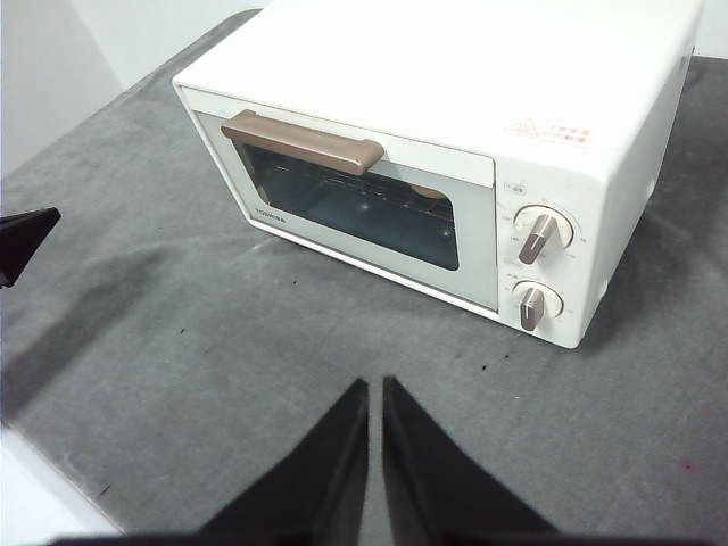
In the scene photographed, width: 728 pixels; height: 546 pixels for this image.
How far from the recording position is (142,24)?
1.081m

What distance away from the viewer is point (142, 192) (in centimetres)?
68.8

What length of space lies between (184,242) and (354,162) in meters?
0.345

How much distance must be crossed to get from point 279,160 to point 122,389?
0.866 ft

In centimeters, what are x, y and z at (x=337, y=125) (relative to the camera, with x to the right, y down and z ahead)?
(-2.5, -10.2, 35.9)

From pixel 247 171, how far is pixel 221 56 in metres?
0.106

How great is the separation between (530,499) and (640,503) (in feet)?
0.236

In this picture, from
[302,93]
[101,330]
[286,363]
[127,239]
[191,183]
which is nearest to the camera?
[302,93]

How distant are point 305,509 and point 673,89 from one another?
0.395 meters

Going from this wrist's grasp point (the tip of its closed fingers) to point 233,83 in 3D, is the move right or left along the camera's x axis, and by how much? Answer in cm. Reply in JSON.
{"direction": "left", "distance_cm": 11.1}

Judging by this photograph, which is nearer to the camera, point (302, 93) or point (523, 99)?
point (523, 99)

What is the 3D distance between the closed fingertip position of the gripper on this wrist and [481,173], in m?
0.220

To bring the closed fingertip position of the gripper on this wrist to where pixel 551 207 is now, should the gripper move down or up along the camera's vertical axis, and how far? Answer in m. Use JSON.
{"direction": "up", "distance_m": 0.067}

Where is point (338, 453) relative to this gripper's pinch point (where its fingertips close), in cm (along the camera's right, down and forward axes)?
(-0.7, 0.1, -3.8)

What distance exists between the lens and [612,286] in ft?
1.505

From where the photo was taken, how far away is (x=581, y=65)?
33.0cm

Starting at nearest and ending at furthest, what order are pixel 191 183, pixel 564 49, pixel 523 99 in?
1. pixel 523 99
2. pixel 564 49
3. pixel 191 183

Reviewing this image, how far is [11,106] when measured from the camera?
46.51 inches

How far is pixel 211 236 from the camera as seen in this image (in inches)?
23.92

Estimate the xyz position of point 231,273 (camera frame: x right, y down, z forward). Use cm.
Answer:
(-15.5, 0.2, 56.2)

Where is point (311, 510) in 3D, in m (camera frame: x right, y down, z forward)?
(-0.008, 0.033, 0.070)

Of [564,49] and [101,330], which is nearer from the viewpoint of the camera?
[564,49]

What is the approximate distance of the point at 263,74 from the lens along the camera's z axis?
0.405 meters

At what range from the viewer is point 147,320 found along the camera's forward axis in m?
0.542

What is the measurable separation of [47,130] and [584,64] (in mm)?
1323

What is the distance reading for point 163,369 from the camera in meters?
0.497
